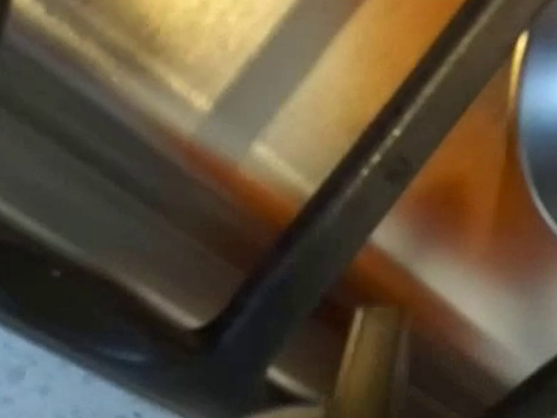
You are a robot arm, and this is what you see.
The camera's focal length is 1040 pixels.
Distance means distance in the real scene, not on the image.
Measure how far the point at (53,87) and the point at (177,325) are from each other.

approx. 5.8 cm

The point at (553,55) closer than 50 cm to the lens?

yes

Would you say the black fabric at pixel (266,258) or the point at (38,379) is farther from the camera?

not in the image

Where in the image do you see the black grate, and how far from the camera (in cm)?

(401,167), 19.3 cm

